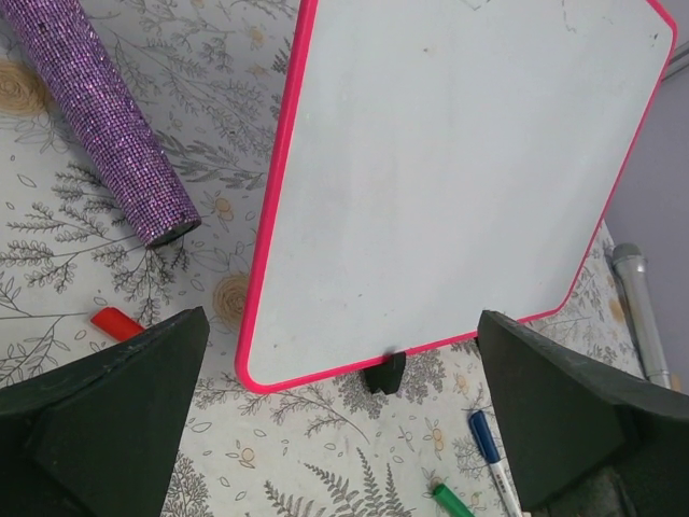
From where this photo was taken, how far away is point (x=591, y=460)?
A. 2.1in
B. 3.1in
B
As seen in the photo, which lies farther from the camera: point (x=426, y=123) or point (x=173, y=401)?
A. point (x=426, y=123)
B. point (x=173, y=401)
A
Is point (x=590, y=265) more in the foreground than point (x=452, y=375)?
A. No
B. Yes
A
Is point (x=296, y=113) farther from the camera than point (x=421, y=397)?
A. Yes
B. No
B
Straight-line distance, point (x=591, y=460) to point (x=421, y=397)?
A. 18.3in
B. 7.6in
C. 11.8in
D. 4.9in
C
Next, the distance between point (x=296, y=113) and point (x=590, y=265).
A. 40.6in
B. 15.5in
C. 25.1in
C
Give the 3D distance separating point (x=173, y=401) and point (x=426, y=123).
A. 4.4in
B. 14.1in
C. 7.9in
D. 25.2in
C
